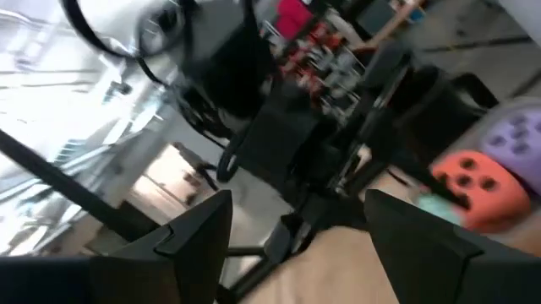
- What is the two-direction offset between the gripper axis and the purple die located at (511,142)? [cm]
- You'd move 26.8 cm to the right and 4.2 cm down.
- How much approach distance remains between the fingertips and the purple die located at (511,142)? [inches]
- 8.0 in.
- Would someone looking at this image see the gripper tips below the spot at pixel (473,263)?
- No.
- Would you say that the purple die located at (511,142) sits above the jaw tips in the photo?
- Yes.
